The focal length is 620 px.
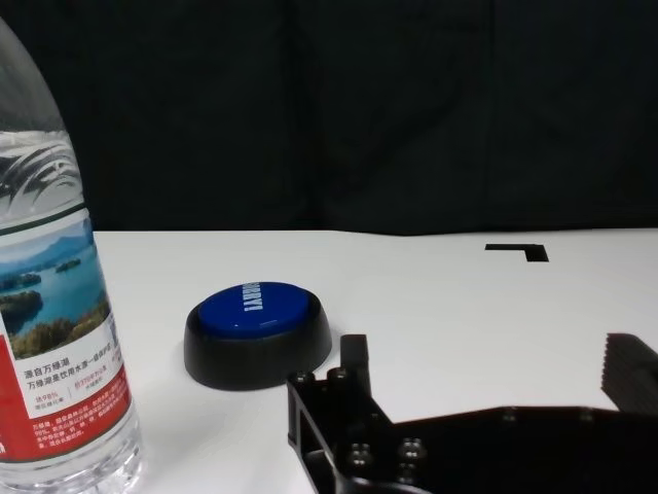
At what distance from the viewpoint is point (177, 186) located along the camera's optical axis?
2.012 feet

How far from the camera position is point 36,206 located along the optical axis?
8.32 inches

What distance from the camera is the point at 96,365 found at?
240mm

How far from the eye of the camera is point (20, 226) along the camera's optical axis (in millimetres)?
208

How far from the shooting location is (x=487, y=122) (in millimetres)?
516

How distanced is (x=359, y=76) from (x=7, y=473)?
0.40m

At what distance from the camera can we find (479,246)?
20.84 inches

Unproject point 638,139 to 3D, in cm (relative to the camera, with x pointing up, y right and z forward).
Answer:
(9.2, 24.0, 50.1)

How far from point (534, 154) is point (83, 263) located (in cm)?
39.5

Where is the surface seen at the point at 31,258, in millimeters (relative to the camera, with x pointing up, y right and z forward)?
(-1, -104, 213)

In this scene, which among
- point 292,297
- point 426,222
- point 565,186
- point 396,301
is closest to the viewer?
point 292,297

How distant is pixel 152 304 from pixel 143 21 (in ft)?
0.83

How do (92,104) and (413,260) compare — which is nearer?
(413,260)

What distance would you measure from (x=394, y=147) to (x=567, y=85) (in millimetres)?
146

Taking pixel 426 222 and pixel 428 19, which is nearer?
pixel 428 19

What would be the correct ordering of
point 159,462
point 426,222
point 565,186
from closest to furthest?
1. point 159,462
2. point 565,186
3. point 426,222

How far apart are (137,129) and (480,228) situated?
332mm

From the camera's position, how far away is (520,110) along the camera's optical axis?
50.6 cm

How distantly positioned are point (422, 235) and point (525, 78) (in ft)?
0.52

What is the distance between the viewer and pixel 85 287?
0.764 ft

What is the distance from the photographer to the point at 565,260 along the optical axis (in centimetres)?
48.4

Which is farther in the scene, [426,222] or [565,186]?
[426,222]

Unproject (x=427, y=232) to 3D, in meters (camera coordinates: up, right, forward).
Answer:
(0.021, 0.081, 0.564)
